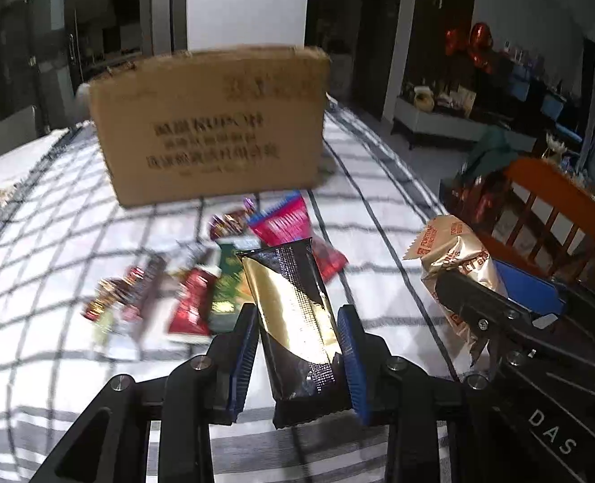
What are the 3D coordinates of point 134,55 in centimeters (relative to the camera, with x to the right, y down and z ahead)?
(-184.5, -210.0, 218.8)

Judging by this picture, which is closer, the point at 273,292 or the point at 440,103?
the point at 273,292

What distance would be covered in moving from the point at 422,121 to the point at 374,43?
1.284m

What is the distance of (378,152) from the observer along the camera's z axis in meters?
0.404

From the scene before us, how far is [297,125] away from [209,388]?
0.239 m

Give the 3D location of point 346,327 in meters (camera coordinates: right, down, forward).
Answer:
(0.019, 0.034, 0.104)

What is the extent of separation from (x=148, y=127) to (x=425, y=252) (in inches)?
9.79

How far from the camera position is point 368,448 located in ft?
0.426

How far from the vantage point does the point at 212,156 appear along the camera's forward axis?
0.256 m

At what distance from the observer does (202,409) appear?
0.063 metres

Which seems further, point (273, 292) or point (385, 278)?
point (385, 278)

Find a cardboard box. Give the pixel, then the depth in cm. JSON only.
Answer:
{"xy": [212, 126], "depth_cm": 23.3}

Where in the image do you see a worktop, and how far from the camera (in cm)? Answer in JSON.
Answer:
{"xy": [391, 188], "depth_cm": 32.9}

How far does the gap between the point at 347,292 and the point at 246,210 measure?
123 millimetres

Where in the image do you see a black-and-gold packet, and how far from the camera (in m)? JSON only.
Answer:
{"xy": [293, 314], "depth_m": 0.117}

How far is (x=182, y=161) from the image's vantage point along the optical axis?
0.252 metres

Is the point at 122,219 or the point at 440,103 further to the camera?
the point at 440,103

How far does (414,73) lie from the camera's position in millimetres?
2011

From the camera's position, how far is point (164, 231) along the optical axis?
25.6cm

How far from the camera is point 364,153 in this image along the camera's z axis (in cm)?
39.6
